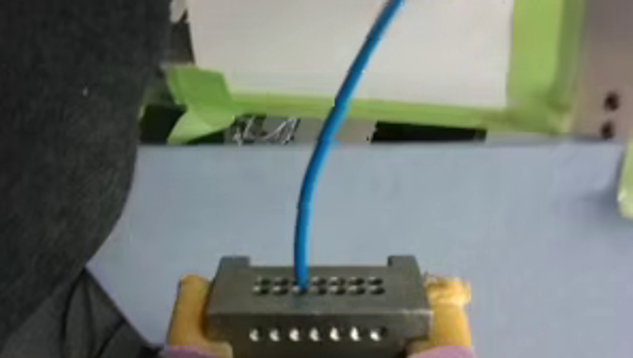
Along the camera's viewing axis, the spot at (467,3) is 43.5 centimetres out.
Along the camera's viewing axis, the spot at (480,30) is 44.9 centimetres out.
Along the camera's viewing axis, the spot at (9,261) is 36.9 centimetres out.
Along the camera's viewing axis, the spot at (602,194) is 53.0 centimetres out.
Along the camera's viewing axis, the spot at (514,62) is 46.3 centimetres out.
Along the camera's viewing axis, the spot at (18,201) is 36.1 centimetres out.
